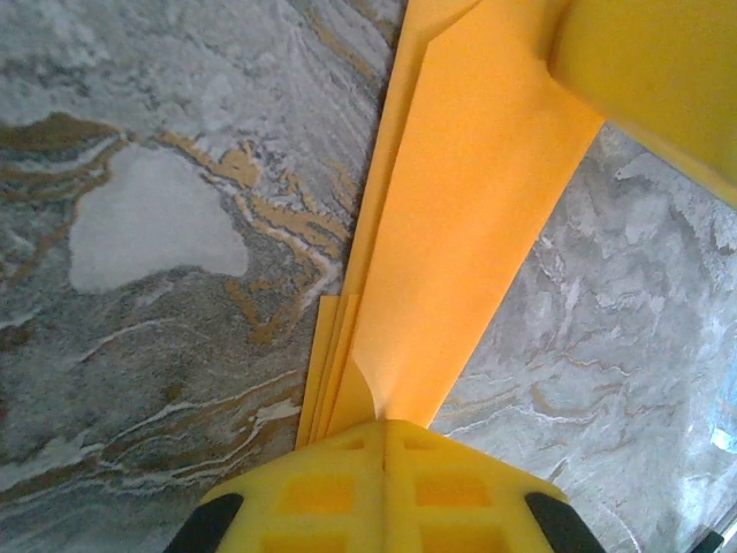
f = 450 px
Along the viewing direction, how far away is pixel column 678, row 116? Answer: 2.5 in
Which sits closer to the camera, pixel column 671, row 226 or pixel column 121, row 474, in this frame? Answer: pixel column 121, row 474
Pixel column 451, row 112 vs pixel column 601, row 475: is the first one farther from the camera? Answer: no
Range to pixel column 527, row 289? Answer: 4.3 in
